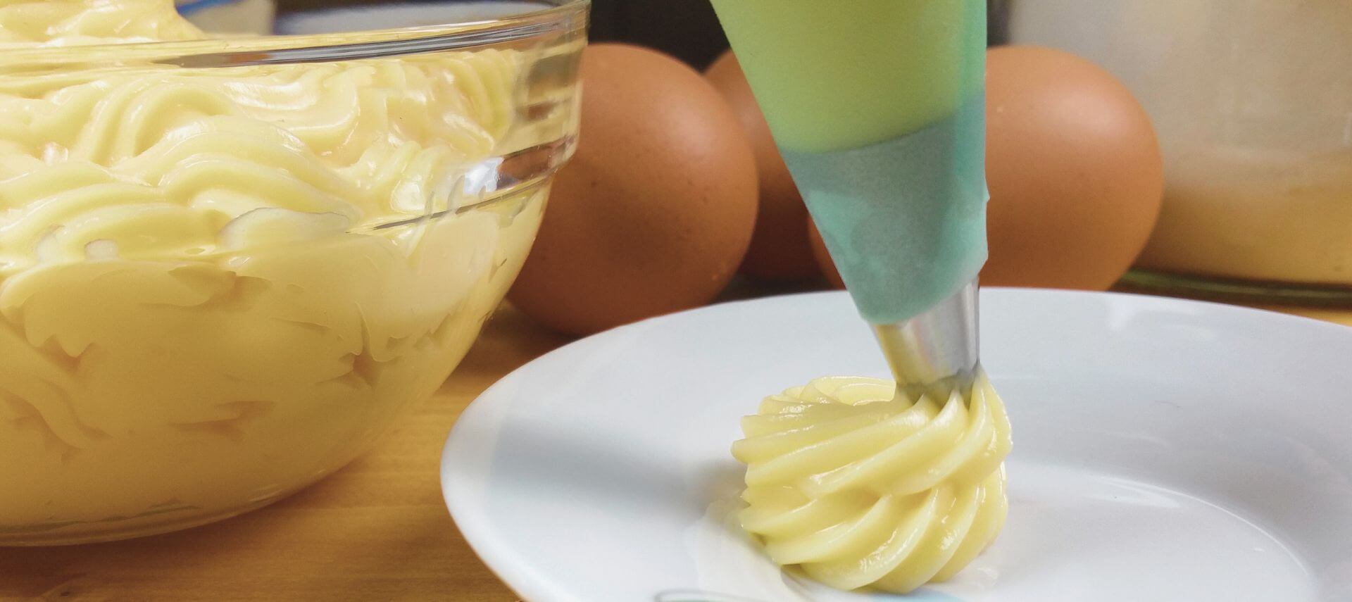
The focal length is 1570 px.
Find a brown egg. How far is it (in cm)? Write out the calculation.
Position in the image: (642, 199)
Edges: (593, 331), (689, 69)
Size in the image = sqrt((689 - 593)^2 + (331 - 69)^2) = 279 px
Real size ≈ 5.1 cm
Depth = focal length * real size / size in the image = 1570 * 5.1 / 279 = 28.7 cm
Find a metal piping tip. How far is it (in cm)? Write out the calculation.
Position in the image: (934, 346)
Edges: (898, 389), (977, 295)
Size in the image = sqrt((977 - 898)^2 + (389 - 295)^2) = 123 px
Real size ≈ 1.6 cm
Depth = focal length * real size / size in the image = 1570 * 1.6 / 123 = 20.4 cm
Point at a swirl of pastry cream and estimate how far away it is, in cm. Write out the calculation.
Position in the image: (874, 481)
Edges: (746, 481), (1003, 481)
Size in the image = 1003 - 746 = 257 px
Real size ≈ 3.3 cm
Depth = focal length * real size / size in the image = 1570 * 3.3 / 257 = 20.2 cm
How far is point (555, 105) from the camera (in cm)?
22.5
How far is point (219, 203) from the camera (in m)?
0.185
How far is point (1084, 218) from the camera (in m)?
0.295
